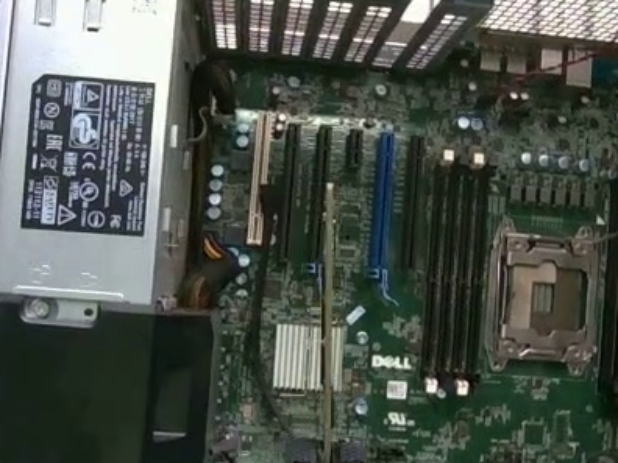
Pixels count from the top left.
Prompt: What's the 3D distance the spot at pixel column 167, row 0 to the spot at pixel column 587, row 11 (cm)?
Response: Just about 24.0 cm.

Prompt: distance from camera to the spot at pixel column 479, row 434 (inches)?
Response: I'd estimate 16.1 in.

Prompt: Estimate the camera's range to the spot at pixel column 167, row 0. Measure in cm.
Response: It's roughly 26.0 cm from the lens.

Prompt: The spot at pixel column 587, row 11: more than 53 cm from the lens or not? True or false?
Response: False

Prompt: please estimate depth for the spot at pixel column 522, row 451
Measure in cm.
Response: That's 41.0 cm.

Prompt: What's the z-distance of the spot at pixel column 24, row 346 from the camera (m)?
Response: Roughly 0.243 m.

